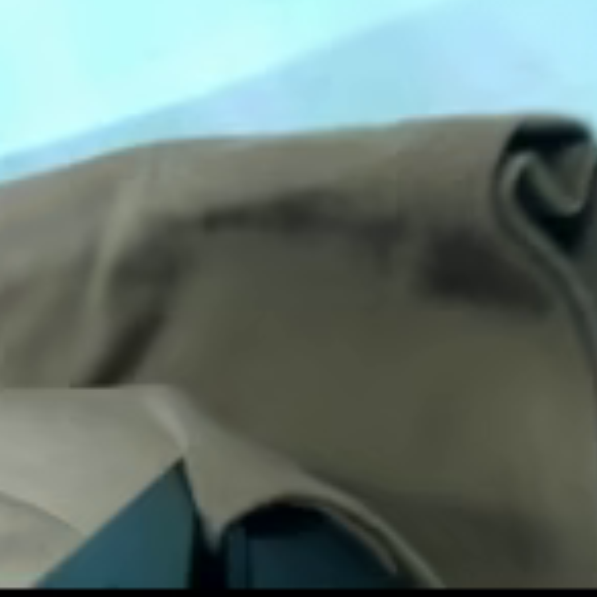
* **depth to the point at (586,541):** 21.0 centimetres
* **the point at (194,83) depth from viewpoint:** 26.9 centimetres
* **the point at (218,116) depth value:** 26.4 centimetres
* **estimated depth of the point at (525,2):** 19.9 centimetres
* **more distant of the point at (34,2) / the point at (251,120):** The point at (34,2)
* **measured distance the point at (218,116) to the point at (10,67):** 10.7 centimetres
